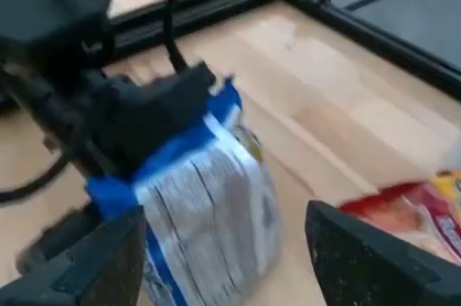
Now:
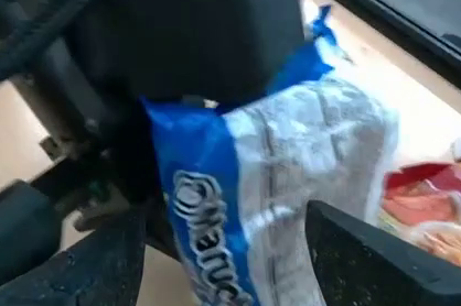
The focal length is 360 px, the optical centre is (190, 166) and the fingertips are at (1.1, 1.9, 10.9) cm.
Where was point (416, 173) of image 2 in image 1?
[392, 191]
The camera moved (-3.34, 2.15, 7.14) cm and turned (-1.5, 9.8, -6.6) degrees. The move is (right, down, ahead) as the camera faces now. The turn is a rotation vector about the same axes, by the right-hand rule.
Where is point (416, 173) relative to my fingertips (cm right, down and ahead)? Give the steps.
Match in image 1: (392, 191)
Lens distortion: small
Corrected for the turn = (392, 191) rotated by (1.5, -9.8, 6.6) degrees = (314, 198)
Parallax in x = 314 − 416 = -102 px
Pixels from centre = 314 − 190 = 124 px
Depth = (focal length × move right − pixels from centre × move ahead) ÷ parallax = (360 × (-3.34) − 124 × 7.14) ÷ (-102) = (-1202.4 − 885.36) ÷ (-102) = -2087.76 ÷ (-102) = 20.5 cm
Right of the camera = (x − centre x) × depth ÷ focal length = (416 − 190) × 20.5 ÷ 360 = 12.9 cm
Down from the camera = (y − centre y) × depth ÷ focal length = (173 − 166) × 20.5 ÷ 360 = 0.4 cm
From the fingertips = (right, down, depth) − fingertips = (12.9, 0.4, 20.5) − (1.1, 1.9, 10.9) = (11.8, -1.5, 9.6) cm
Between the fingers? no
